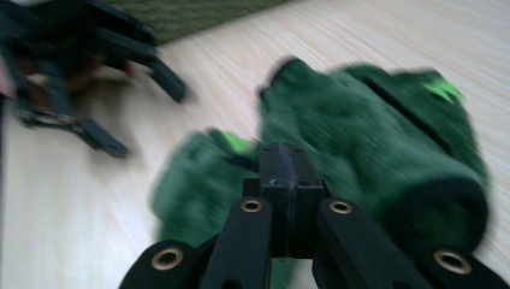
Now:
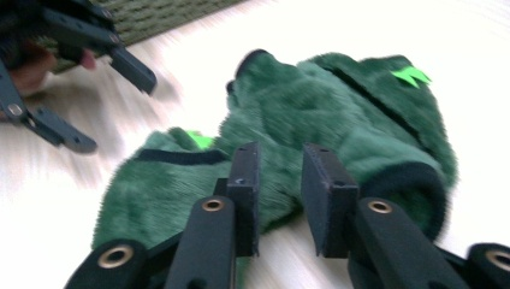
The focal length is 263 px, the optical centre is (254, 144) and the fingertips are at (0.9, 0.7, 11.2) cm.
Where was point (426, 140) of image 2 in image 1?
[458, 153]
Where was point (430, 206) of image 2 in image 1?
[469, 217]
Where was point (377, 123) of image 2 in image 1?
[411, 134]
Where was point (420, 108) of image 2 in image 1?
[452, 122]
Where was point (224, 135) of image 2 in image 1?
[265, 139]
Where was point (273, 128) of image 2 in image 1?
[309, 134]
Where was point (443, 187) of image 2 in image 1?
[485, 199]
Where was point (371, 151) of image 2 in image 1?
[411, 161]
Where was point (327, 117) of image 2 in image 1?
[363, 125]
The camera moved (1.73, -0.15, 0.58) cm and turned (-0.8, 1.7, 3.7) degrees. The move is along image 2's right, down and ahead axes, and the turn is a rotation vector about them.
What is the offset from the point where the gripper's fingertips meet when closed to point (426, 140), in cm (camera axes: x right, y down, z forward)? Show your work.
Match in image 1: (458, 153)
Lens distortion: small
With the camera's turn undone = (458, 153) rotated by (0.8, -1.7, -3.7) degrees = (446, 137)
Parallax in x = 446 - 426 = 20 px
Pixels from centre = 446 - 254 = 192 px
Depth = (focal length × move right - pixels from centre × move ahead) / parallax = (263 × 1.73 - 192 × 0.58) / 20 = (454.99 - 111.36) / 20 = 343.63 / 20 = 17.2 cm
Right of the camera ≈ 11.4 cm
Down from the camera ≈ -0.3 cm
Offset = (right, down, depth) - fingertips = (11.4, -0.3, 17.2) - (0.9, 0.7, 11.2) = (10.5, -1.0, 6.0) cm
Is that point where the fingertips would close? no
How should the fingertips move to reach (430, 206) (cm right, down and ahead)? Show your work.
Match in image 1: (469, 217)
Lens distortion: small
With the camera's turn undone = (469, 217) rotated by (0.8, -1.7, -3.7) degrees = (460, 198)
Parallax in x = 460 - 430 = 30 px
Pixels from centre = 460 - 254 = 206 px
Depth = (focal length × move right - pixels from centre × move ahead) / parallax = (263 × 1.73 - 206 × 0.58) / 30 = (454.99 - 119.48) / 30 = 335.51 / 30 = 11.2 cm
Right of the camera = (x - centre x) × depth / focal length = (430 - 254) × 11.2 / 263 = 7.5 cm
Down from the camera = (y - centre y) × depth / focal length = (206 - 144) × 11.2 / 263 = 2.6 cm
Offset = (right, down, depth) - fingertips = (7.5, 2.6, 11.2) - (0.9, 0.7, 11.2) = (6.6, 1.9, 0.0) cm
Is that point where the fingertips would close? no
